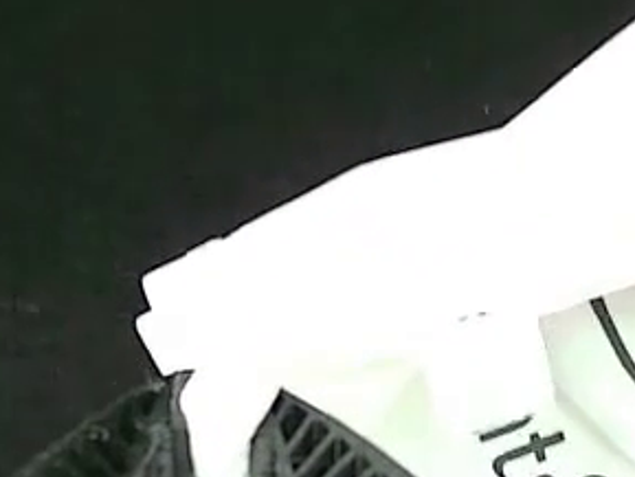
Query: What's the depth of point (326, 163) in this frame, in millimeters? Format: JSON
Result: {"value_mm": 205}
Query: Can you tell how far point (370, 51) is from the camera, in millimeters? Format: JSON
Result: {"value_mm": 203}
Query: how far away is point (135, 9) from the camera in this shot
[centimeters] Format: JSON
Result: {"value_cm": 20.5}
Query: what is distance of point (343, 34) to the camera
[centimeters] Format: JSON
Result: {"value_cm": 20.3}
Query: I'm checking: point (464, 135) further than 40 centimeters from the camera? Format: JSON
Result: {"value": false}
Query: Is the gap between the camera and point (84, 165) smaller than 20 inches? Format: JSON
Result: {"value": true}
